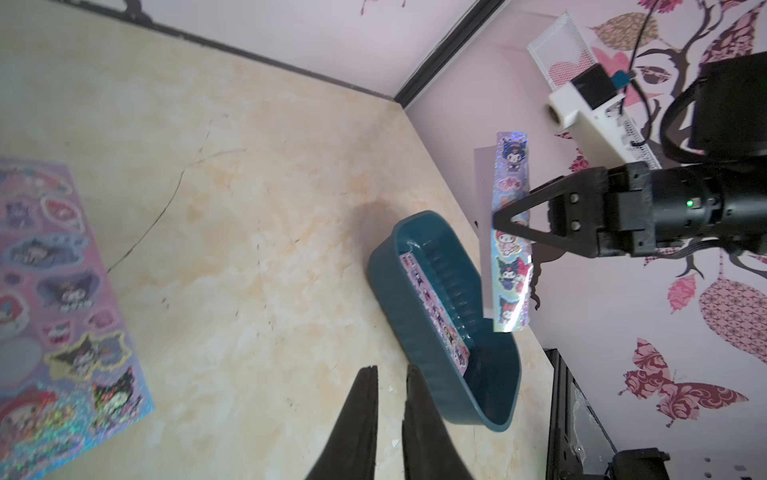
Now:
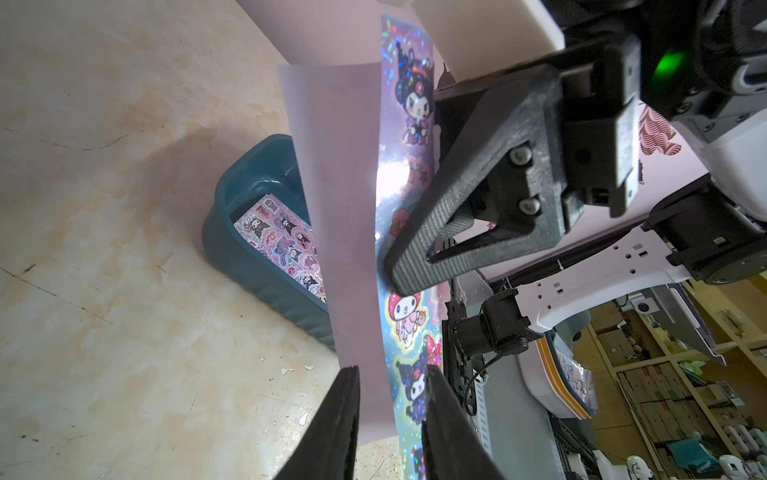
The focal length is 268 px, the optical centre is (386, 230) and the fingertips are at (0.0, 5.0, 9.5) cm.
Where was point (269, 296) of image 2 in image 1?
[396, 320]
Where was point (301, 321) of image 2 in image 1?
[414, 353]
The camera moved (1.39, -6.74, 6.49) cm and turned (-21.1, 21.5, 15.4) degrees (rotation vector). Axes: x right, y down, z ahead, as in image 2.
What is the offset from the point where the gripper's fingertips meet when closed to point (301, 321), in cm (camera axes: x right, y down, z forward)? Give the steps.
Same point in image 1: (414, 353)
Lens distortion: small
Without the rotation = (414, 353) rotated by (21.1, -21.5, -15.4) degrees = (331, 250)
Disparity in y = 250 − 321 = -71 px
Pixels from centre = 250 − 230 = 20 px
Depth = (focal length × move down − pixels from centre × move ahead) ÷ disparity = (268 × (-6.74) − 20 × 6.49) ÷ (-71) = (-1806.32 − 129.8) ÷ (-71) = -1936.12 ÷ (-71) = 27.3 cm
Right of the camera ≈ -8.6 cm
Down from the camera ≈ 8.6 cm
Offset = (right, down, depth) − fingertips = (-8.6, 8.6, 27.3) − (0.0, 5.0, 9.5) = (-8.6, 3.6, 17.8) cm
Between the fingers? no
